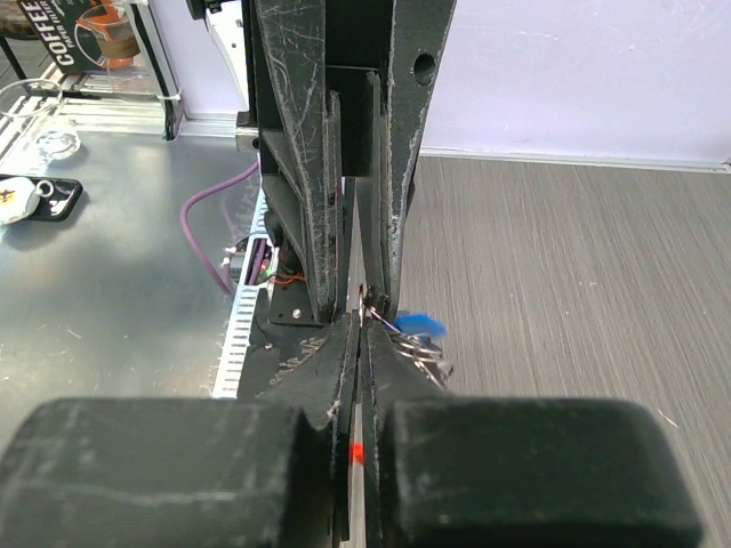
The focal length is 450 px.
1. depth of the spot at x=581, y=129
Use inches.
30.2 inches
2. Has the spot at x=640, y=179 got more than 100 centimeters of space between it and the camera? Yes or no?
no
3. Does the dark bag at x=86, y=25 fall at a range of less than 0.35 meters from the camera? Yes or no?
no
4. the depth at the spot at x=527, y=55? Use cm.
66.7 centimeters
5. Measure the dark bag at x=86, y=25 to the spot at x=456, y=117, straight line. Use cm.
65.5 centimeters
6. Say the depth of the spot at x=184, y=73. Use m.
0.714 meters
